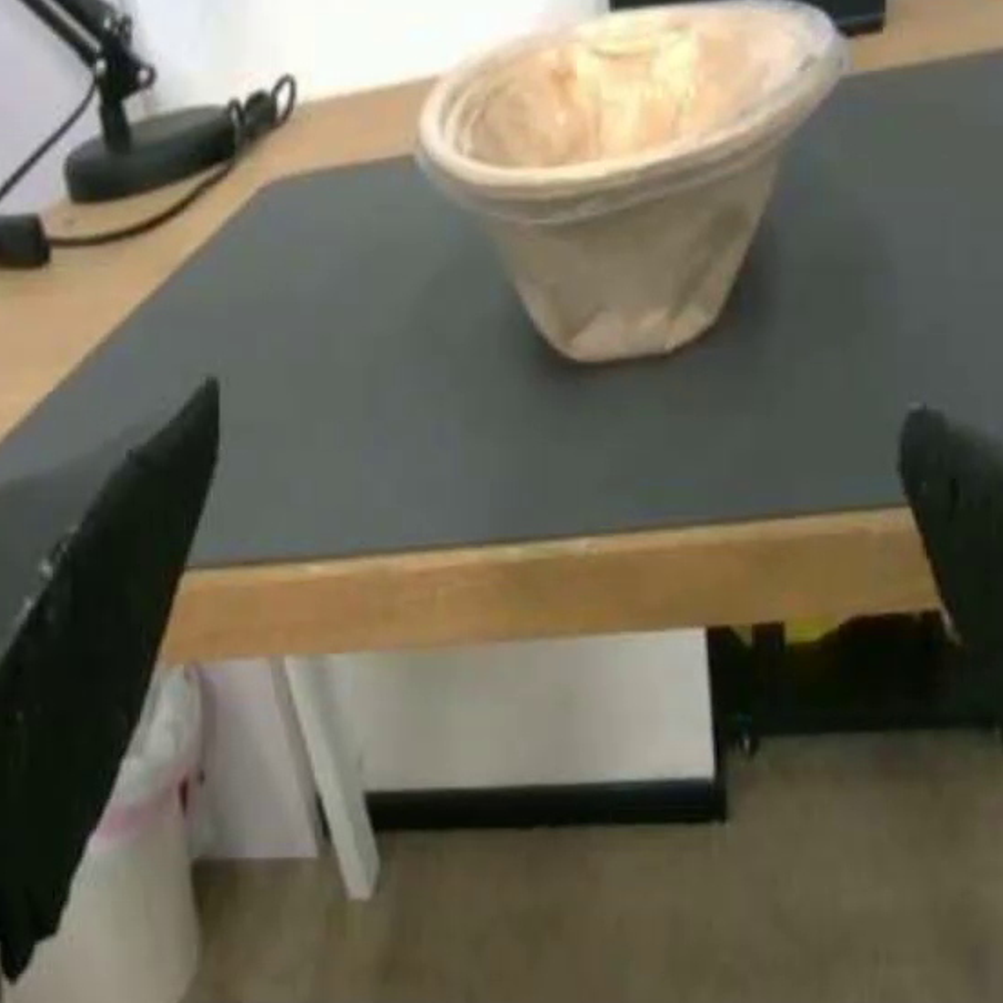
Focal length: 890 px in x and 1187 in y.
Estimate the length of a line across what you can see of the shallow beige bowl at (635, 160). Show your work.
True size ≈ 13.3 cm
Opposite edges: (499, 258), (831, 21)
Size in pixels = sqrt((831 - 499)^2 + (258 - 21)^2) = 408 px
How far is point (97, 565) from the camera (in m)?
0.09
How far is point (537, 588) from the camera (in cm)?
25.5
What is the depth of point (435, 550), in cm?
26.0
